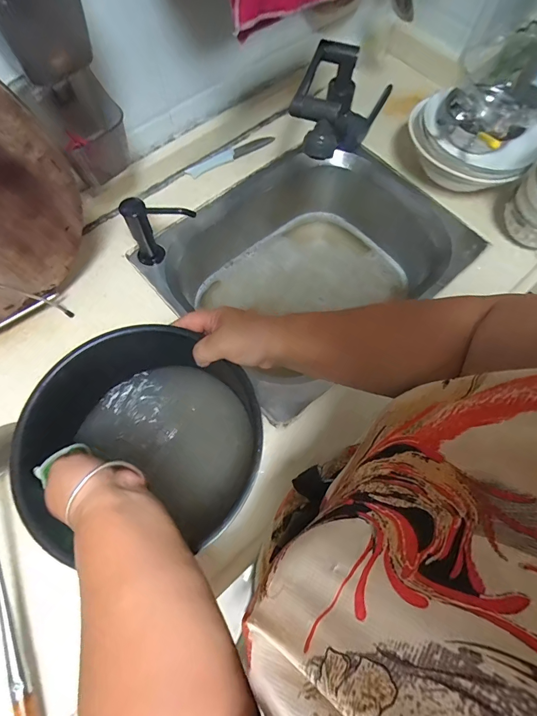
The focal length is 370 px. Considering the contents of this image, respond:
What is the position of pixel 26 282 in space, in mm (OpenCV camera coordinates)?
(-341, -106, 514)

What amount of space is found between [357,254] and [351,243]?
0.038 metres

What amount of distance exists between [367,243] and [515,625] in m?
0.785

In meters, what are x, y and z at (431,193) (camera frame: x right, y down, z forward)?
(0.307, -0.310, 0.687)

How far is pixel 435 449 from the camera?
0.236 meters

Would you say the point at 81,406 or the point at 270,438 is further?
the point at 270,438

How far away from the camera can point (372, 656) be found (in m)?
0.156

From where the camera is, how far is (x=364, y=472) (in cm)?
27.1

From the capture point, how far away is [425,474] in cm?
23.1

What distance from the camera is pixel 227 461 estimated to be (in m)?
0.455

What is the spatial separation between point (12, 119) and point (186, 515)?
45.1 centimetres

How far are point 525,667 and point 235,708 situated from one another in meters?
0.168

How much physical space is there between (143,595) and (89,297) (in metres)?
0.495

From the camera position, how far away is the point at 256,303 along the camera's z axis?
78.4cm

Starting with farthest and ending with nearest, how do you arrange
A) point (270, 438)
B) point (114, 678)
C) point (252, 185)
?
point (252, 185), point (270, 438), point (114, 678)

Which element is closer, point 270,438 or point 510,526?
point 510,526

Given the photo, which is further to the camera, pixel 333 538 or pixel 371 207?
pixel 371 207

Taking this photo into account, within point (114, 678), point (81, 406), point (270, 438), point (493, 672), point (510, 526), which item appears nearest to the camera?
point (493, 672)

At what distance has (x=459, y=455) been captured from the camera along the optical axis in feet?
0.728

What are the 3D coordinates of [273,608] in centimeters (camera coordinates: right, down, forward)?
(0.3, 15.1, 22.0)

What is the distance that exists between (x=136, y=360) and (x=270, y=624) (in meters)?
0.357

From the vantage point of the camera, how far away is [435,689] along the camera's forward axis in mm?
133

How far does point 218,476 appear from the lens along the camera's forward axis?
0.449 metres
